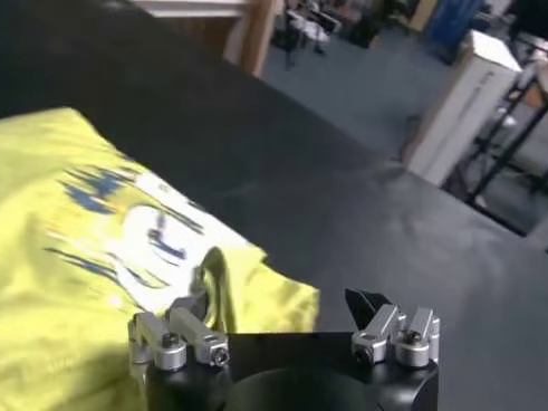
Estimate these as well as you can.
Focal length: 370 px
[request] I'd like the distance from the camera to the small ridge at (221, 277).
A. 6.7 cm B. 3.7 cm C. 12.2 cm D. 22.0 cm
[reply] D. 22.0 cm
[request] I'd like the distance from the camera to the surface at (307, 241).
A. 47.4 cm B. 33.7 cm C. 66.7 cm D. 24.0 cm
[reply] B. 33.7 cm
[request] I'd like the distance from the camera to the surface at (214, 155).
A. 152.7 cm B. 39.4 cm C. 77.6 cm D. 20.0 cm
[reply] B. 39.4 cm
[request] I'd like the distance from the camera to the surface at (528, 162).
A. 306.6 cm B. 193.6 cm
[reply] A. 306.6 cm
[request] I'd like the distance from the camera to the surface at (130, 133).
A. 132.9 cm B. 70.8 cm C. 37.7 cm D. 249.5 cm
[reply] C. 37.7 cm
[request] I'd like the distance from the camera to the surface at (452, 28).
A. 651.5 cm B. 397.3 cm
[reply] A. 651.5 cm
